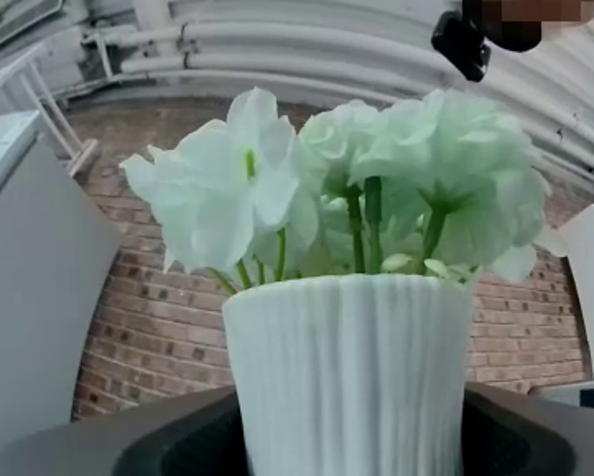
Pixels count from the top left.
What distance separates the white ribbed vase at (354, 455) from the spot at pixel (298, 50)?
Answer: Around 1546 millimetres, point to point.
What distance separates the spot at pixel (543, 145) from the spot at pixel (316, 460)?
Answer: Around 2066 millimetres, point to point.
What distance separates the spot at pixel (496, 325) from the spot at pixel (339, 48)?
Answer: Around 1491 millimetres, point to point.
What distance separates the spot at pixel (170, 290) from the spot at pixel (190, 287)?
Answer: Around 76 millimetres, point to point.
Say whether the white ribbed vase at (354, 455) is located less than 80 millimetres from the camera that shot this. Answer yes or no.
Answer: yes
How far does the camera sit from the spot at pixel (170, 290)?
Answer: 862 millimetres.
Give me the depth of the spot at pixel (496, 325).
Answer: Depth: 755 millimetres.
